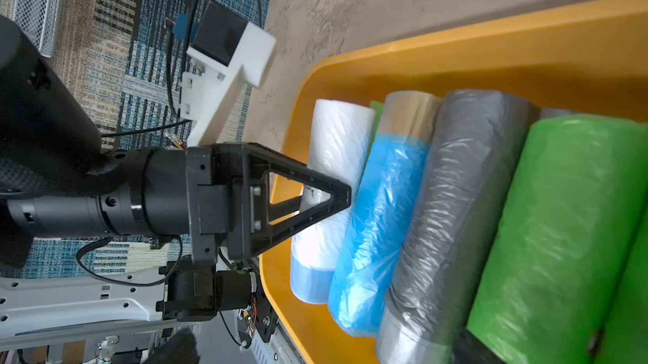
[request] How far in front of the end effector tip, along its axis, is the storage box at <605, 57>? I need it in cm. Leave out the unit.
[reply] 7.6
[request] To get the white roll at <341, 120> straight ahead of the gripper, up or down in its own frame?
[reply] up
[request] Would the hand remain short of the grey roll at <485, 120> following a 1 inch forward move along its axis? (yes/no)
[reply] yes
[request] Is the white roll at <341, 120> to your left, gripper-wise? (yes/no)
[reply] no
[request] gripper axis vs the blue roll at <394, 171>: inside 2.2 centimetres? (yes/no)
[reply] no
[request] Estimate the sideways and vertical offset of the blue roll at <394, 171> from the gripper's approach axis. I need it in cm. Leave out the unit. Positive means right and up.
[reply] 4.4, 2.5
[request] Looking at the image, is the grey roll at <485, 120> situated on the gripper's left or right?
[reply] right
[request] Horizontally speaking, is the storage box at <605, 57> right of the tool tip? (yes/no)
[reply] yes
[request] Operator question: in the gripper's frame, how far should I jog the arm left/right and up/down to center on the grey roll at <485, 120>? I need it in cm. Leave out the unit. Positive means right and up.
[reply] 7.7, 6.1
